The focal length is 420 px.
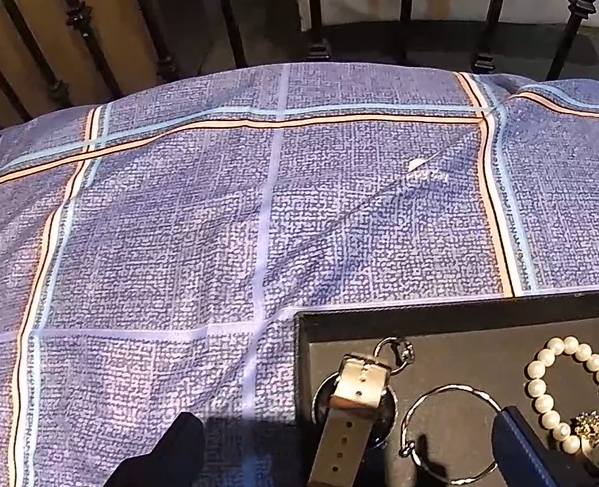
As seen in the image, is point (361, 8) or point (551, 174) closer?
point (551, 174)

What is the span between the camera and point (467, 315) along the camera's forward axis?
7.22 inches

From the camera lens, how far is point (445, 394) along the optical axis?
190mm

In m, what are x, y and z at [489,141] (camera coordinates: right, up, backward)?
(0.125, 0.073, -0.254)

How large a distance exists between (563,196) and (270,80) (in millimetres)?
237

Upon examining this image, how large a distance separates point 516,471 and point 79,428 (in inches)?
8.58

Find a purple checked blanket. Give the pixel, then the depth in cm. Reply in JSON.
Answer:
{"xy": [227, 222], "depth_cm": 25.1}

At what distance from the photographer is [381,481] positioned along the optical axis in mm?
171

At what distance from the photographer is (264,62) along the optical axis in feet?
3.81

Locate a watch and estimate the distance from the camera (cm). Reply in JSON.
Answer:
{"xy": [343, 425], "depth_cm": 13.7}

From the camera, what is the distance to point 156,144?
0.949ft

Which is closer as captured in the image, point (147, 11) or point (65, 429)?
point (65, 429)

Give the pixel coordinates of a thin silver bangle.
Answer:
(451, 438)

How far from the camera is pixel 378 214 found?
0.23m

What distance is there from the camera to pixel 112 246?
25.5cm

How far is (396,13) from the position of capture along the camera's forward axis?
84.6 centimetres

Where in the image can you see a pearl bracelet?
(574, 383)

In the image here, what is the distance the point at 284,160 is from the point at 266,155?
14mm

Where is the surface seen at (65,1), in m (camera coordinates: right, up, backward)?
(-0.347, 0.361, -0.458)

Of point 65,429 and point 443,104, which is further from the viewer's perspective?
point 443,104

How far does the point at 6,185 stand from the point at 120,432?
26.2 centimetres

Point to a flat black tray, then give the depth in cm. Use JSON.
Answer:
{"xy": [486, 311], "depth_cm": 18.1}
